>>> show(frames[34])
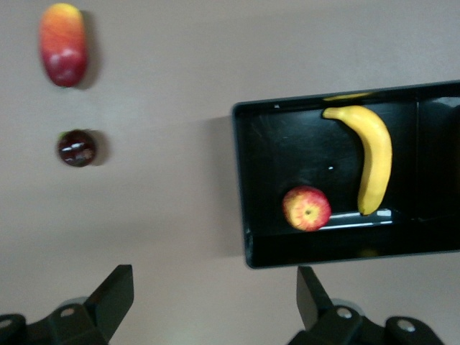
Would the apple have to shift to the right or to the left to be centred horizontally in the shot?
left

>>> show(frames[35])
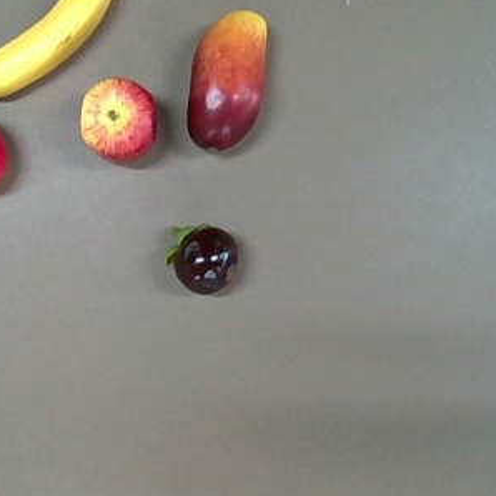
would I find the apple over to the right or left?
left

